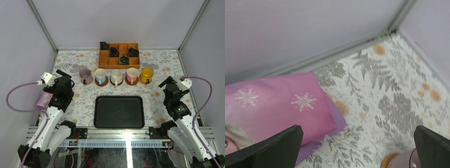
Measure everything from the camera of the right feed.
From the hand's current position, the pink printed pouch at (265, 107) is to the left.
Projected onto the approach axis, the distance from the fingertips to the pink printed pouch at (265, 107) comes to 12 cm.
